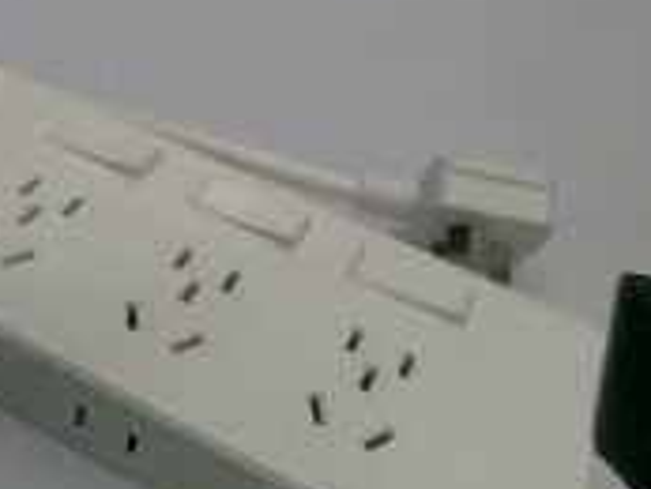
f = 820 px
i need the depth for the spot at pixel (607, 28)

43.9 cm

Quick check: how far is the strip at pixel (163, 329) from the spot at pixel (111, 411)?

2.2 cm

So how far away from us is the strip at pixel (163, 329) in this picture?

17.5 cm

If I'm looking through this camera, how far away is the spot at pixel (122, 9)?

33.2 cm

